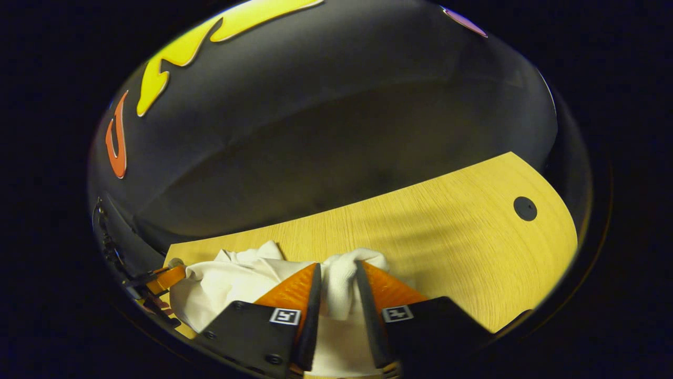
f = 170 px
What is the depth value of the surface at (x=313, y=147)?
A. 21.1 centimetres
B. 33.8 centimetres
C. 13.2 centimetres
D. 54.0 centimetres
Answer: A
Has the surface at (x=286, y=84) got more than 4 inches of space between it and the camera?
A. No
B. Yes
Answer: B
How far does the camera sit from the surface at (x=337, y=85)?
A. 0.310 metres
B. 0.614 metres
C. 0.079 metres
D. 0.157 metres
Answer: D
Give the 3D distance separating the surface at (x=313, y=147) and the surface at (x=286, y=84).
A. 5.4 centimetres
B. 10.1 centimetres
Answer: B
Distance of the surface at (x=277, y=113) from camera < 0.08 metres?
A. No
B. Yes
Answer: A
